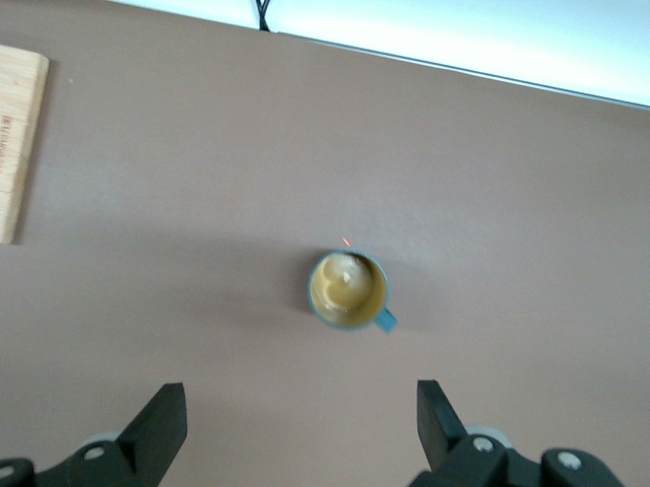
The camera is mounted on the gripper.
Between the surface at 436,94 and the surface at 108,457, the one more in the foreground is the surface at 108,457.
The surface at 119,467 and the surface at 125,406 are 471 millimetres apart.
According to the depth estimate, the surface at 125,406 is 494 millimetres from the camera.
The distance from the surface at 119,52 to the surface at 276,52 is 199 millimetres.
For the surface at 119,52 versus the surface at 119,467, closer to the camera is the surface at 119,467.
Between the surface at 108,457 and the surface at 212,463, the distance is 459 millimetres.
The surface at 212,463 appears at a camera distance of 494 millimetres.
